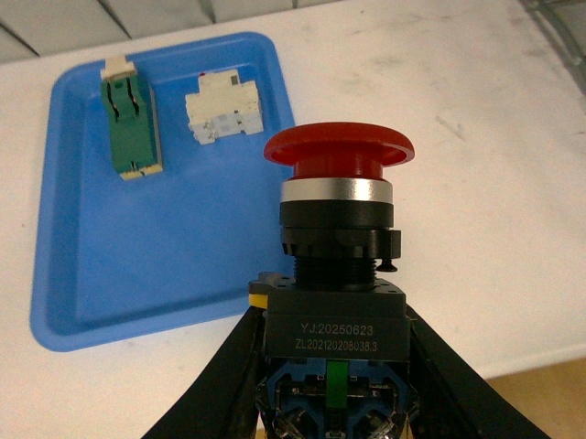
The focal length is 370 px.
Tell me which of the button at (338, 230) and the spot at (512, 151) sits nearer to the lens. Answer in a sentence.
The nearer to the camera, of the button at (338, 230) and the spot at (512, 151), is the button at (338, 230).
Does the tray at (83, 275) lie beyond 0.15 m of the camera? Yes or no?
Yes.
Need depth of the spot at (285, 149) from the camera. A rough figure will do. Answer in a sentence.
The estimated depth of the spot at (285, 149) from the camera is 0.08 m.
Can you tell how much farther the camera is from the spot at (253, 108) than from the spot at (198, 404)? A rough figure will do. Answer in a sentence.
Measured from the camera, the spot at (253, 108) sits behind the spot at (198, 404) by 0.31 m.
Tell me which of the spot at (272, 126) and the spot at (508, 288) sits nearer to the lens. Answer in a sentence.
Between the spot at (272, 126) and the spot at (508, 288), the one that comes first in depth is the spot at (508, 288).
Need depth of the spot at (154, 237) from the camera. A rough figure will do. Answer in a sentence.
From the viewpoint of this photo, the spot at (154, 237) is 0.36 m away.
